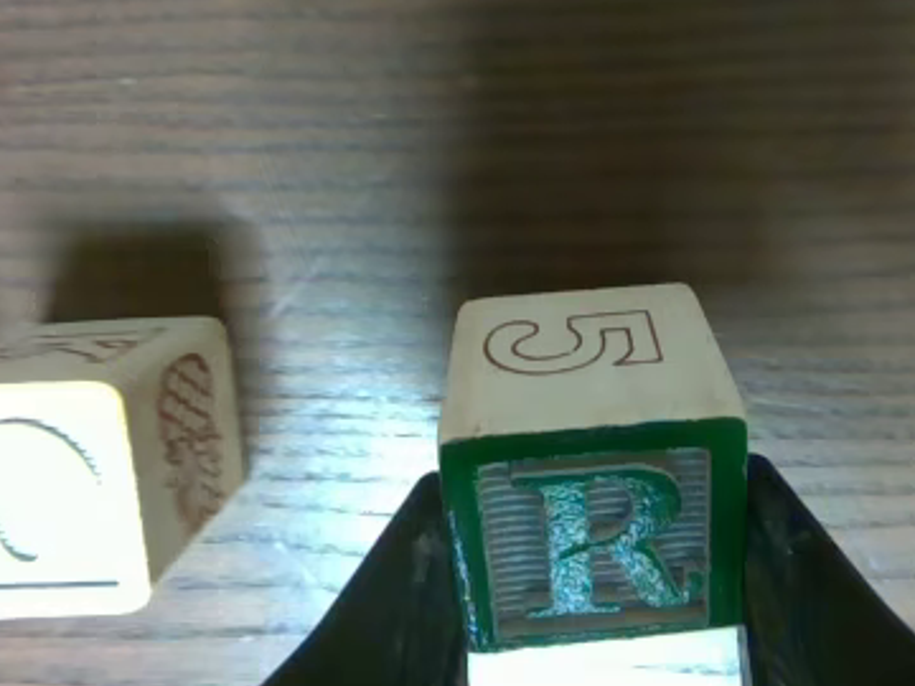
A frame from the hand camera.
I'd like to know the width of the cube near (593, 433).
around 1.1 inches
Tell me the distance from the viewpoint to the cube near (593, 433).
around 3.0 inches
